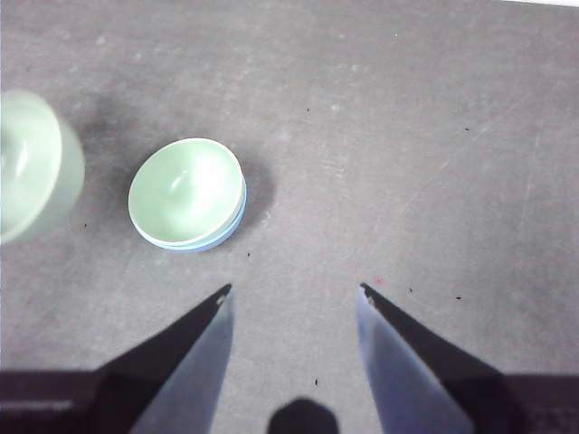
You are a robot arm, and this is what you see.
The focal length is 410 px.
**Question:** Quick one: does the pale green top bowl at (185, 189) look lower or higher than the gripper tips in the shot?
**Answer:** Higher.

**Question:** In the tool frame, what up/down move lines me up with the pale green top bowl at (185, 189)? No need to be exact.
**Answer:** Down 9 cm.

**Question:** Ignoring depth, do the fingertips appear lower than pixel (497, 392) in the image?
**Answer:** No.

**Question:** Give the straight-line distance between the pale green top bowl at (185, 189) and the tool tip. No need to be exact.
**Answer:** 43 cm.

